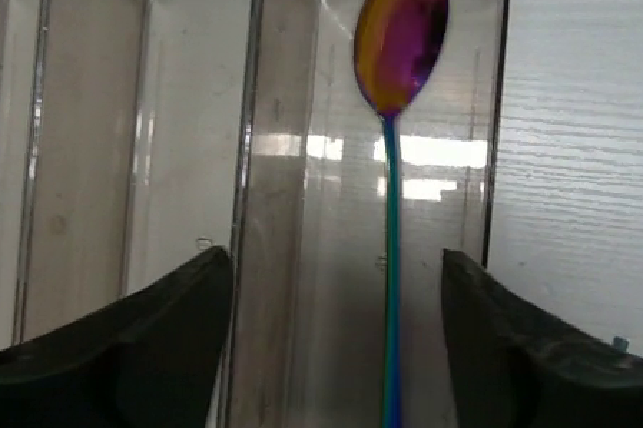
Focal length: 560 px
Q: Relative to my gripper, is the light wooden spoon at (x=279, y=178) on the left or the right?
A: This image doesn't seem to have a light wooden spoon in it.
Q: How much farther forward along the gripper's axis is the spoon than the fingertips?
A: 0.094 metres
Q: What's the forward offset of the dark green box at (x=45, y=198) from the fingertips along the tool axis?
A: I don't see a dark green box.
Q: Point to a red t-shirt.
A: I don't see a red t-shirt.
